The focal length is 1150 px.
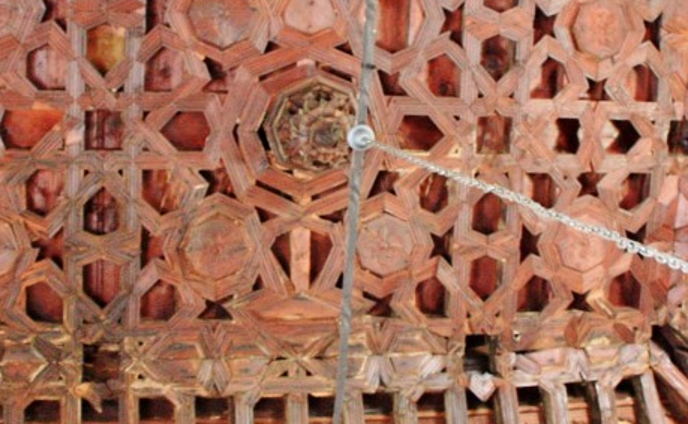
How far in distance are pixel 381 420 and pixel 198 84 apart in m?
1.73

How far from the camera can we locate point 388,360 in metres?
5.25

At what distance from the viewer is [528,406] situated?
5.41 m

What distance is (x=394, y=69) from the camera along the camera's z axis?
5.09 m

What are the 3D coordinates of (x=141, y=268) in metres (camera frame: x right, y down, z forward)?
(-0.89, 0.25, 5.11)

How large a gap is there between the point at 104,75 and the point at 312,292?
4.35 feet

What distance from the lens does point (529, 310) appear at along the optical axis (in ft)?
17.8

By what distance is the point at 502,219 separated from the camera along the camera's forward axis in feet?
17.4

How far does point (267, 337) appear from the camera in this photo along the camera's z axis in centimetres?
519

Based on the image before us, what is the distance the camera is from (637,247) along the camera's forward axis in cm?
256

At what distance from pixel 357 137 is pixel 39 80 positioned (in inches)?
90.8

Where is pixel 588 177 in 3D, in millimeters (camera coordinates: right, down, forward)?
(1140, -161, 5340)

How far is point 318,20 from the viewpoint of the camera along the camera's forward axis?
16.6 ft

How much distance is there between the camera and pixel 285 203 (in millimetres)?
5128

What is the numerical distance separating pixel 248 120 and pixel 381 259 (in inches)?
34.5

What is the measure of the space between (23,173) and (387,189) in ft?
5.20

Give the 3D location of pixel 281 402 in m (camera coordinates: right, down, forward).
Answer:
(-0.29, 0.87, 5.28)

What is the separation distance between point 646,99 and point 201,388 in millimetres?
2443
